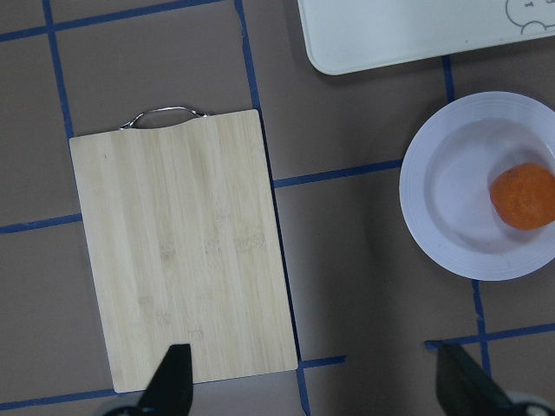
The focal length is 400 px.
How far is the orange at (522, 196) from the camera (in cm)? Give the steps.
Actual span ~ 7.6 cm
Edges: (522, 164), (522, 229)
Apparent span = 229 - 164 = 65 px
Distance from the camera = focal length * actual span / apparent span = 400 * 7.6 / 65 = 46.8 cm
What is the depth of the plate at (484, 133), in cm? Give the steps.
Actual span ~ 22.0 cm
Edges: (477, 94), (477, 279)
Apparent span = 279 - 94 = 185 px
Distance from the camera = focal length * actual span / apparent span = 400 * 22.0 / 185 = 47.6 cm
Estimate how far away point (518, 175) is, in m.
0.457
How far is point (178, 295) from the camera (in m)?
0.512
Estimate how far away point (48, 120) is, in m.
0.515
